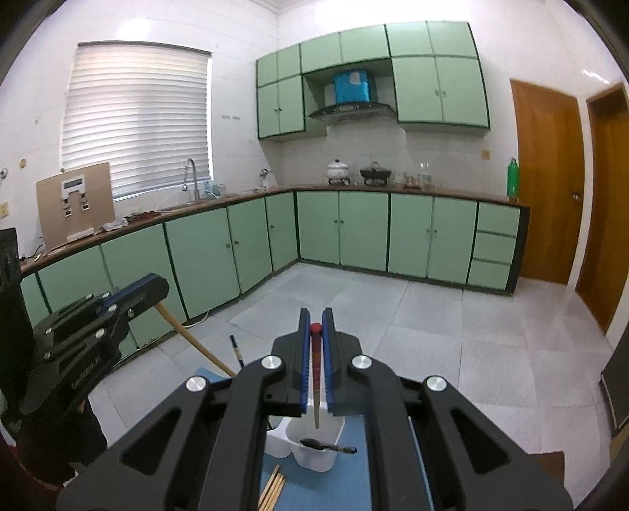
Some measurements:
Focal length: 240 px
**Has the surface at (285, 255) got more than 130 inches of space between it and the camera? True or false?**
False.

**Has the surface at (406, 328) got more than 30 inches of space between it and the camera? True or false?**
True.

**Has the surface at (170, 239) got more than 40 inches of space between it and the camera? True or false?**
True.

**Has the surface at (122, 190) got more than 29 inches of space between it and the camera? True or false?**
True.

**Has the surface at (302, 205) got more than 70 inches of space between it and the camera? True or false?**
True.

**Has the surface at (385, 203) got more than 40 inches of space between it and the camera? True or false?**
True.

